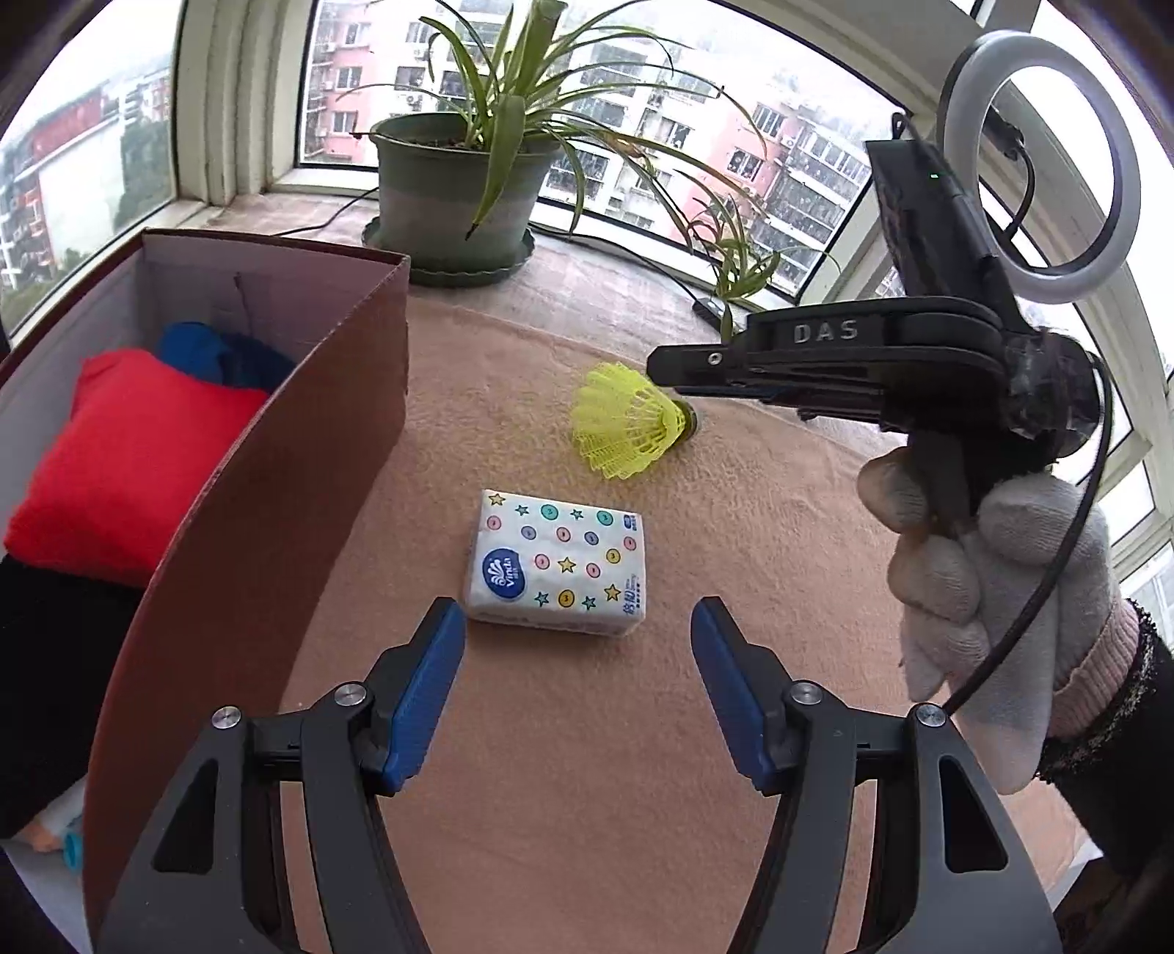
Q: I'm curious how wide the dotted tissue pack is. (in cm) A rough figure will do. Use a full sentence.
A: From the image, the width of the dotted tissue pack is estimated at 7 centimetres.
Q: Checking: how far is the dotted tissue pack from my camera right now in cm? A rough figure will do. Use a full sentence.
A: Measured from the camera, the dotted tissue pack is 18 centimetres away.
